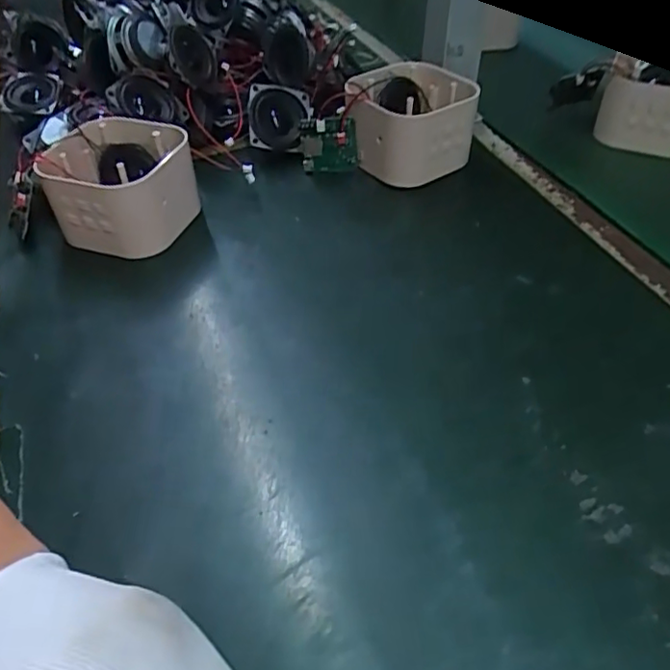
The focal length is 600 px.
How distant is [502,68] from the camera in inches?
29.83

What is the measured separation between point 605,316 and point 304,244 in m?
0.204

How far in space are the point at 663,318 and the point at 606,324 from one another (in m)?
0.038

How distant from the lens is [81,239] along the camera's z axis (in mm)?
426

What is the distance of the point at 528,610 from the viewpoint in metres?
0.250

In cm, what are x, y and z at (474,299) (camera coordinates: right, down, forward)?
(8.9, -2.2, 38.4)

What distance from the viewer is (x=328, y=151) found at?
489 mm

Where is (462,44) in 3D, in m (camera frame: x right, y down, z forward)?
(0.113, -0.257, 0.535)

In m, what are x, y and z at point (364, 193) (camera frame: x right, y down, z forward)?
(0.024, -0.114, 0.489)

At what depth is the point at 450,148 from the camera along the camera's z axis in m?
0.478

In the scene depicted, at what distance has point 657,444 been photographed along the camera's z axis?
0.305m

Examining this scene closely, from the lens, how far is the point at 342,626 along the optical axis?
252 mm

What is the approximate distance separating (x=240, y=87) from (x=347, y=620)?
46.7cm

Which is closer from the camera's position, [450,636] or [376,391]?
[450,636]

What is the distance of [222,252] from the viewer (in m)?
0.442

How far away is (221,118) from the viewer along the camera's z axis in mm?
538

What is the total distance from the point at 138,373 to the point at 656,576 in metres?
0.280

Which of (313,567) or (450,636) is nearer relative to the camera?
(450,636)

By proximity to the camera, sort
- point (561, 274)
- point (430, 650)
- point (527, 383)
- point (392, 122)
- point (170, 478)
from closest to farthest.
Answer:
point (430, 650), point (170, 478), point (527, 383), point (561, 274), point (392, 122)

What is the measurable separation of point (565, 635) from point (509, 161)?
387 mm

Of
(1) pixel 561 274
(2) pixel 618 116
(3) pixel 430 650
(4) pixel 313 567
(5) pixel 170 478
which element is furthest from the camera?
(2) pixel 618 116

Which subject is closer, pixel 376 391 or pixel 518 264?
pixel 376 391

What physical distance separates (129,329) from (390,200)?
0.732 ft
